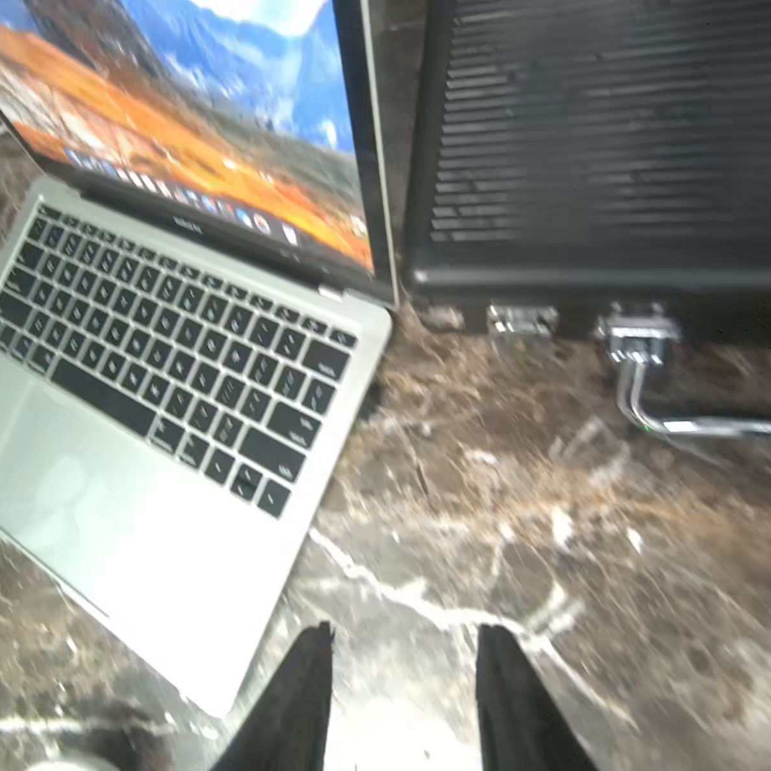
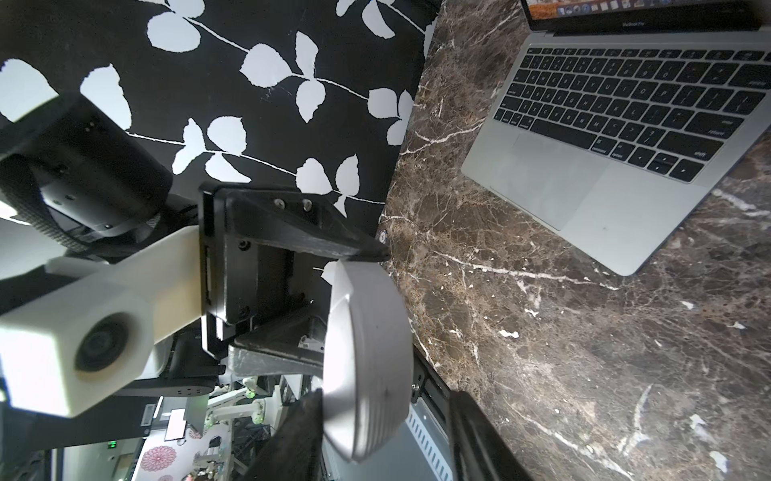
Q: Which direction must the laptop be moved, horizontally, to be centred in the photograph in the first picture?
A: right
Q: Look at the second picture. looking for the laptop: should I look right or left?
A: right
